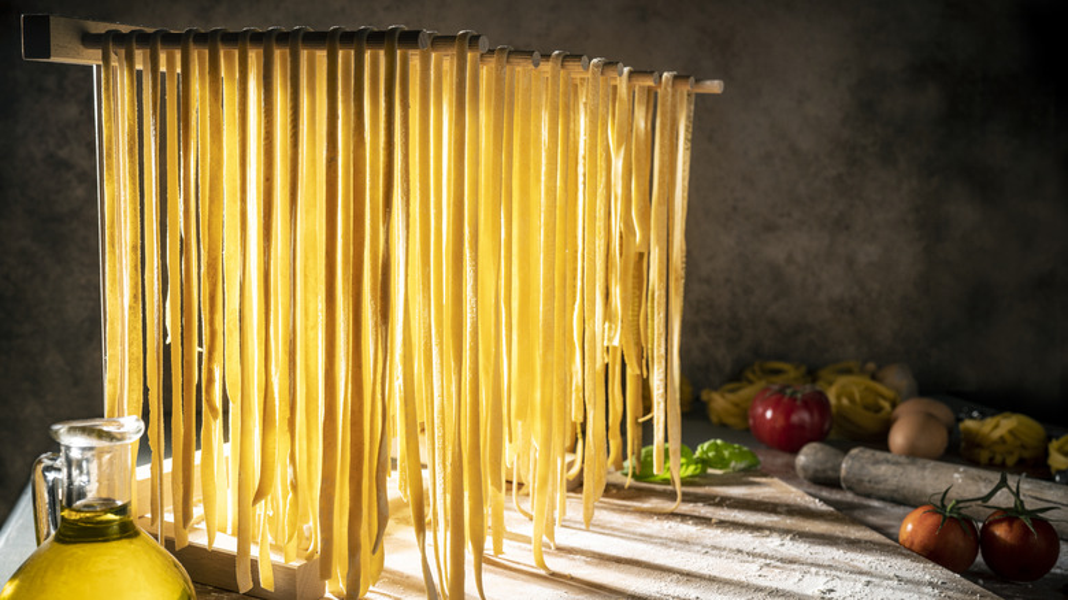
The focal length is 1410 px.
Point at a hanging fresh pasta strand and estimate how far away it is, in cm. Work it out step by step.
Location: (247, 333)
Edges: (243, 592), (247, 29)
Span in the image = sqrt((247 - 243)**2 + (592 - 29)**2) = 563 px
True span ~ 26.6 cm
Distance = focal length * true span / span in the image = 1410 * 26.6 / 563 = 66.6 cm
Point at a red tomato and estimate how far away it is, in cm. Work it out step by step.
Location: (790, 417)
Edges: (749, 418), (830, 414)
Span in the image = sqrt((830 - 749)**2 + (418 - 414)**2) = 81 px
True span ~ 6.1 cm
Distance = focal length * true span / span in the image = 1410 * 6.1 / 81 = 106.2 cm
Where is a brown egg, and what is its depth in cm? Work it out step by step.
Location: (927, 408)
Edges: (897, 406), (956, 418)
Span in the image = sqrt((956 - 897)**2 + (418 - 406)**2) = 60 px
True span ~ 4.7 cm
Distance = focal length * true span / span in the image = 1410 * 4.7 / 60 = 110.5 cm
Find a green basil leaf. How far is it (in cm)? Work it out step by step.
Location: (666, 476)
Edges: (623, 467), (704, 465)
Span in the image = sqrt((704 - 623)**2 + (467 - 465)**2) = 81 px
True span ~ 5.1 cm
Distance = focal length * true span / span in the image = 1410 * 5.1 / 81 = 88.8 cm
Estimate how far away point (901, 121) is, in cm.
131.8
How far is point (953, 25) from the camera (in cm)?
130.4
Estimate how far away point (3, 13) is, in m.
1.15
